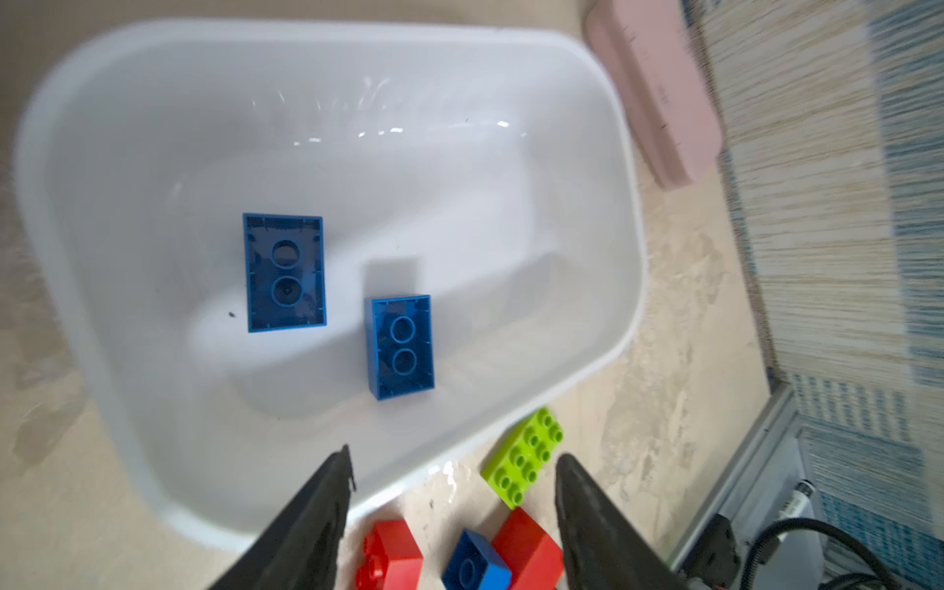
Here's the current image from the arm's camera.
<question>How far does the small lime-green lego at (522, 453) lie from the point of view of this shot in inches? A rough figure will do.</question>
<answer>9 inches.</answer>
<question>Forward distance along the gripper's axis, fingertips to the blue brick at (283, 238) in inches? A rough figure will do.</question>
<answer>3 inches.</answer>
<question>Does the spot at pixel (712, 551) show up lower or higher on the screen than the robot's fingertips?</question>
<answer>The spot at pixel (712, 551) is lower in the image.</answer>
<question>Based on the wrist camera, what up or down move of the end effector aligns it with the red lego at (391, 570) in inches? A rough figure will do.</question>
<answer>5 inches down.</answer>
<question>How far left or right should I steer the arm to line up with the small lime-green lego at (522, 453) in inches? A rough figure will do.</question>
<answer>2 inches to the right.</answer>
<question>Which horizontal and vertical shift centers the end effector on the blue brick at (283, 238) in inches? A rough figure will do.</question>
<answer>3 inches to the left; 1 inch up.</answer>
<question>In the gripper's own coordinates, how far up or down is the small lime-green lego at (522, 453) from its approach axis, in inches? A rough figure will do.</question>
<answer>It's 4 inches down.</answer>
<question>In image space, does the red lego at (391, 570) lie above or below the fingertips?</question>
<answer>In the picture, the red lego at (391, 570) is below the fingertips.</answer>
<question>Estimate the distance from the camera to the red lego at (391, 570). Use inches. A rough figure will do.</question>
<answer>7 inches.</answer>
